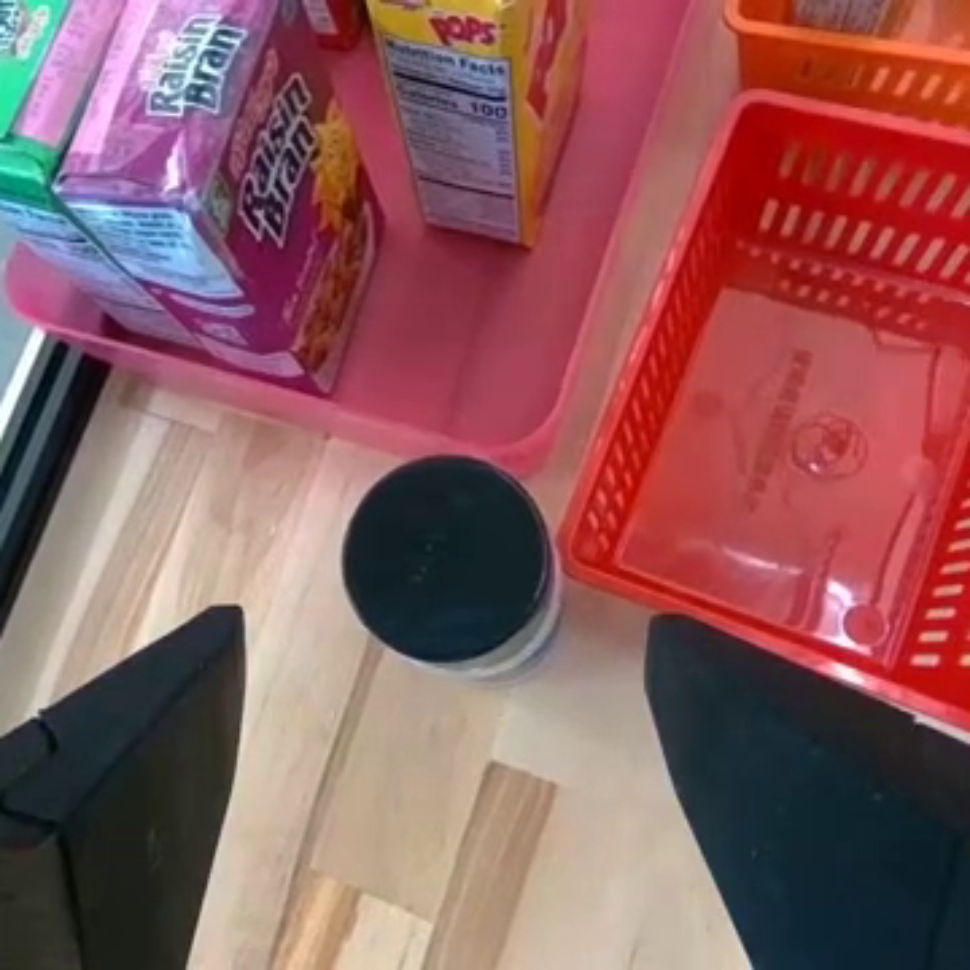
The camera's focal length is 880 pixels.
Tell me how far the end effector's fingertips are from the dark-lidded jar. I estimate 7.4 cm.
